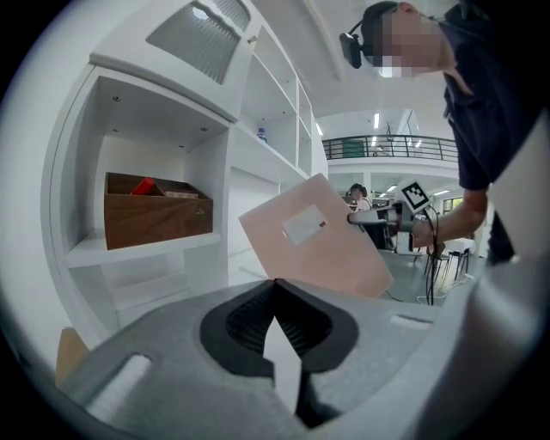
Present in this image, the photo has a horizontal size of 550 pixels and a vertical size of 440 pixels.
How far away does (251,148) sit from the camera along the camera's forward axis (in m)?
0.368

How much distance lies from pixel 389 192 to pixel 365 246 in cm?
546.9

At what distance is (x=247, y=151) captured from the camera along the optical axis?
0.396 meters

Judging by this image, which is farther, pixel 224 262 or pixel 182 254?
pixel 182 254

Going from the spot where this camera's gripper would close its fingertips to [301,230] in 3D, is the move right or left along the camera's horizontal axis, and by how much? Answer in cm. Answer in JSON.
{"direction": "right", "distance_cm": 5.0}

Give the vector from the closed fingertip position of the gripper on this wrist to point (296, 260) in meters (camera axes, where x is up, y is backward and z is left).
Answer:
(-0.036, -0.154, -0.039)

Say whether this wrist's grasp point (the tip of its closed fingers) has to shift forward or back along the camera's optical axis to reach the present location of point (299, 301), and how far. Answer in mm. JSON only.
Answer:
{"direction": "back", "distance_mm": 35}

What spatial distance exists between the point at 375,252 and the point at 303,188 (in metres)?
0.230

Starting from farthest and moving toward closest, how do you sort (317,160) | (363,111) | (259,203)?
(363,111) → (317,160) → (259,203)

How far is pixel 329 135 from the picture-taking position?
408.6 centimetres

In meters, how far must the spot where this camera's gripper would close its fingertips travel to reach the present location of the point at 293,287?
0.021

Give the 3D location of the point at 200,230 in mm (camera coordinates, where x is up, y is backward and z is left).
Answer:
(-24, -237, 147)

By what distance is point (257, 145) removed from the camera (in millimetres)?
351

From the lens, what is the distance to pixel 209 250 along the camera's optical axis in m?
0.279

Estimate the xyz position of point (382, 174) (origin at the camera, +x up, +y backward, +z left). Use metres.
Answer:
(1.424, -3.291, -3.439)

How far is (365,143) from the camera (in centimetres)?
353.0

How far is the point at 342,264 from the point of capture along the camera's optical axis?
25.0 cm

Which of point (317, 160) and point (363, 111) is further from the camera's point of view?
point (363, 111)

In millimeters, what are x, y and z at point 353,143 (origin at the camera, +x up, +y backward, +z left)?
(2614, -3686, -2723)

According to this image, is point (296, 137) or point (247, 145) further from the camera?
point (296, 137)

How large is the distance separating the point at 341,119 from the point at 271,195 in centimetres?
503.9

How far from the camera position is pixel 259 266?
0.644 m

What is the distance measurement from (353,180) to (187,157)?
197.77 inches

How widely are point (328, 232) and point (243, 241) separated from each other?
0.524 metres

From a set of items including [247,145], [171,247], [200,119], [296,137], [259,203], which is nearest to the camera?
[171,247]

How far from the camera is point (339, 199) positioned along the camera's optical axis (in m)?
0.286

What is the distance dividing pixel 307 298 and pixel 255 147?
0.404 metres
